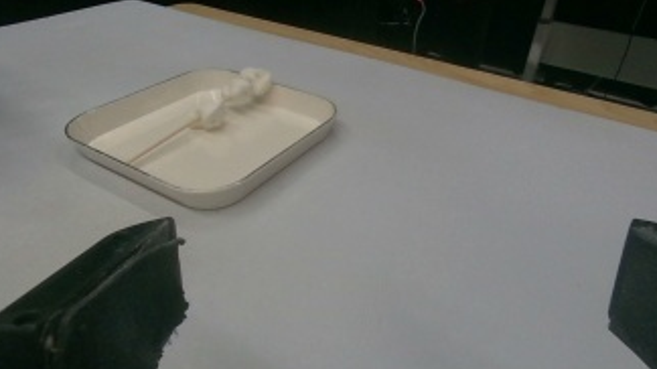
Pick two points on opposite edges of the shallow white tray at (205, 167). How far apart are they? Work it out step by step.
Actual size: about 15.7 cm
Edges: (120, 172), (317, 96)
Size in the image = sqrt((317 - 120)^2 + (172 - 96)^2) = 211 px
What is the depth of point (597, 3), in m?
1.49
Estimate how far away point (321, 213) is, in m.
0.27
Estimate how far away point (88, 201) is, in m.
0.27
